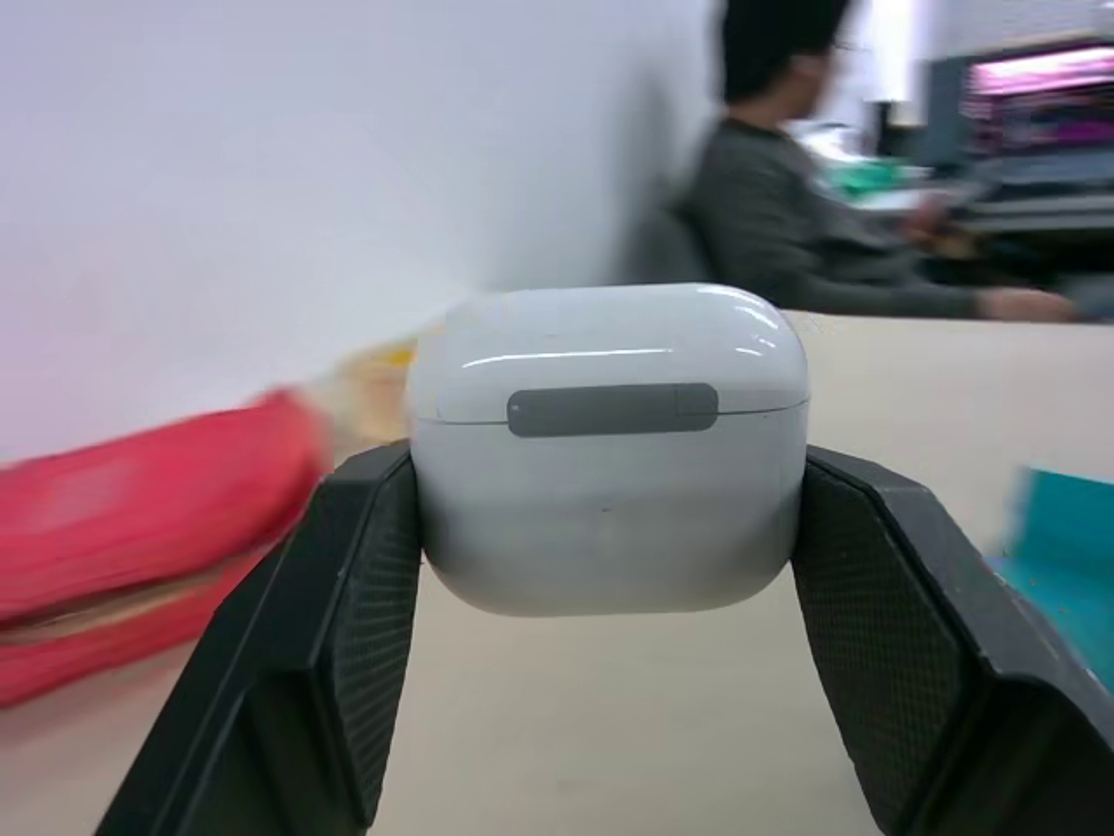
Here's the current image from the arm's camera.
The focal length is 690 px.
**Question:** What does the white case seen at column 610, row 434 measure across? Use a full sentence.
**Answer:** Side to side, the width of the white case seen at column 610, row 434 is about 4.9 centimeters.

